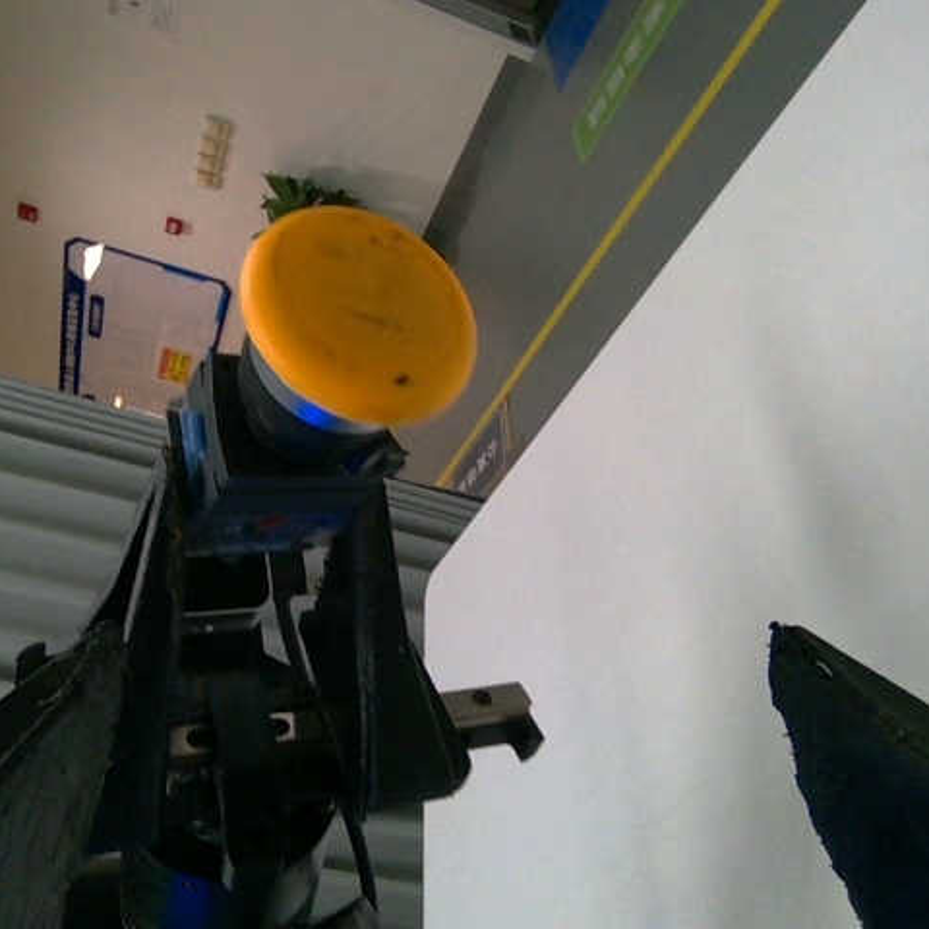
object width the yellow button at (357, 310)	3.6 centimeters
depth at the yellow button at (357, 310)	11.0 centimeters
